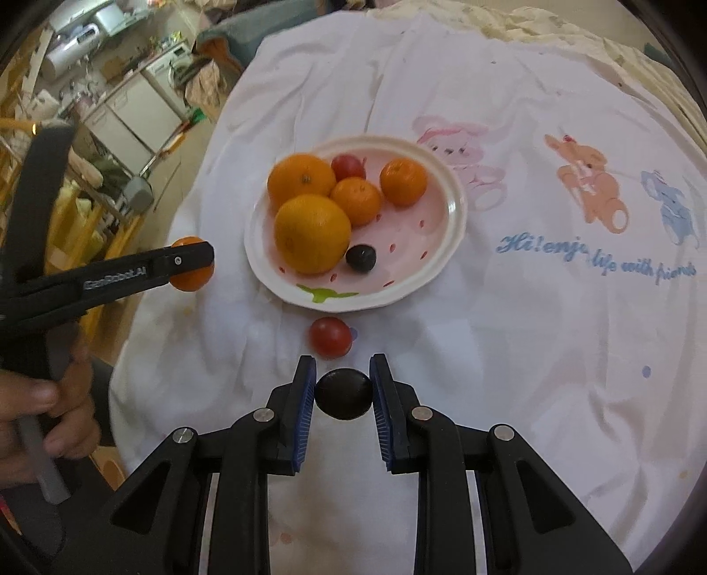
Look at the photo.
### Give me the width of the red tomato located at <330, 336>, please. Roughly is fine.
3 cm

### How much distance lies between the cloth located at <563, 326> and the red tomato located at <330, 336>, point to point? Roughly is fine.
17 cm

